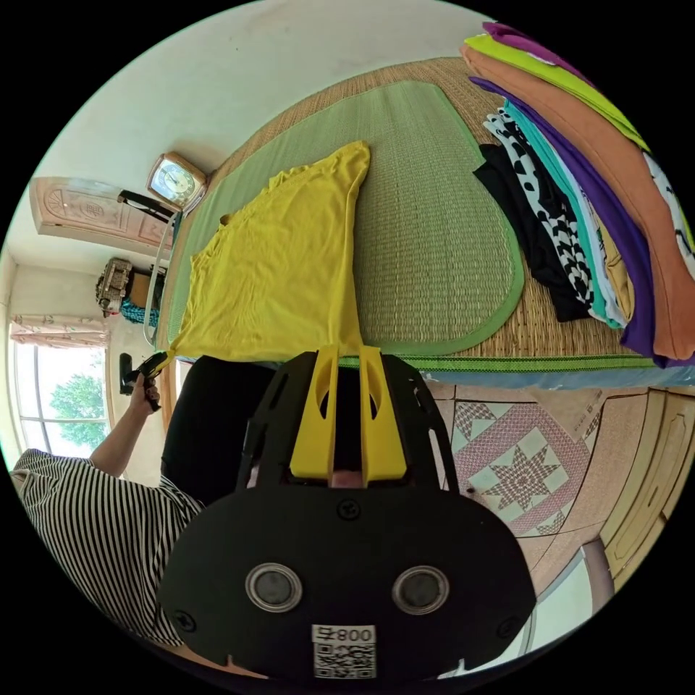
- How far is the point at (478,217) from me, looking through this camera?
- 6.7 in
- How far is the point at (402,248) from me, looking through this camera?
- 8.4 in
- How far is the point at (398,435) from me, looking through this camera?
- 2.8 in
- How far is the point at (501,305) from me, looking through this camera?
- 6.3 in
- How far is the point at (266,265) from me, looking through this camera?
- 12.5 in
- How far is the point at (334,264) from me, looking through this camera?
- 9.2 in
